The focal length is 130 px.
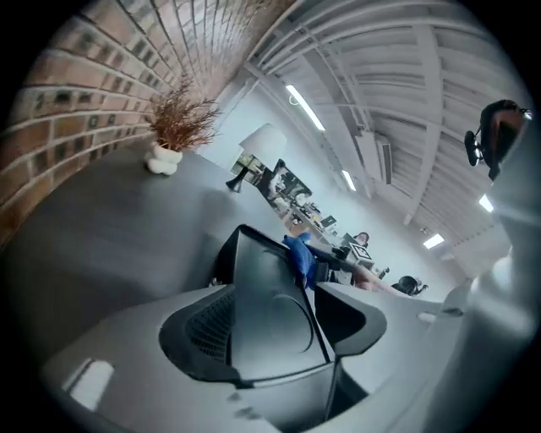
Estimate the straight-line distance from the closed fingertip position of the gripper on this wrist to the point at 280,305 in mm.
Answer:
83

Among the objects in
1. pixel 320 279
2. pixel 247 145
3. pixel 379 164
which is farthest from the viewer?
pixel 379 164

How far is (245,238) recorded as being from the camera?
0.231 m

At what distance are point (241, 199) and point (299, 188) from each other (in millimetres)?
3857

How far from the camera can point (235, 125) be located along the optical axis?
2.671m

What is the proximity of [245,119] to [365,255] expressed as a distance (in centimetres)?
360.8

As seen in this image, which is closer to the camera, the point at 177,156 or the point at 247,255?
the point at 247,255

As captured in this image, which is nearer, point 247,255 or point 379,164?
point 247,255

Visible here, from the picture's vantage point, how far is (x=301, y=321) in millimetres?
153

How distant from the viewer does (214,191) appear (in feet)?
1.544

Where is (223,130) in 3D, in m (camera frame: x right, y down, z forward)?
(-1.204, -2.095, 2.616)

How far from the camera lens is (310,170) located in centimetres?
412.7

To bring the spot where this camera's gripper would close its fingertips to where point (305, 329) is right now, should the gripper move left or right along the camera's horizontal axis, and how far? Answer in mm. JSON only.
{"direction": "right", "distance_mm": 37}

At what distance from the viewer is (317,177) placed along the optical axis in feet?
14.273

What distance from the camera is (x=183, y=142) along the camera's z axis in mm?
285

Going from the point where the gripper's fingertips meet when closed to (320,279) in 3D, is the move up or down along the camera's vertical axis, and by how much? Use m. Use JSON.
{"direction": "down", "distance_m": 0.088}

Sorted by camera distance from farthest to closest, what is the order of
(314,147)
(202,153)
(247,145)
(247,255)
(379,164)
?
(314,147) > (202,153) > (379,164) > (247,145) > (247,255)

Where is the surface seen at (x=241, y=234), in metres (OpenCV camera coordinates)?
(-0.060, 0.032, 0.232)

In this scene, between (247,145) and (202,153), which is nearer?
(247,145)

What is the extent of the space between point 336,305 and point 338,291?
0.035ft

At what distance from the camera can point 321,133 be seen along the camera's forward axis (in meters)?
3.092

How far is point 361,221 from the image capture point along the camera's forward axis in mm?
3935

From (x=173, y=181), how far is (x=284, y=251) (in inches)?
15.11

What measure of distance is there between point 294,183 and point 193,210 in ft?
13.272

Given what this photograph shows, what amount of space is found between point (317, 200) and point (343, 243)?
3.504 metres

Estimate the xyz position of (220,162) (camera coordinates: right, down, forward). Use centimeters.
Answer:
(-140.2, -144.0, 306.4)

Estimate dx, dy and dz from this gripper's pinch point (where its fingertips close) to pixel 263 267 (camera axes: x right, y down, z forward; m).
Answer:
(-0.025, 0.029, 0.091)
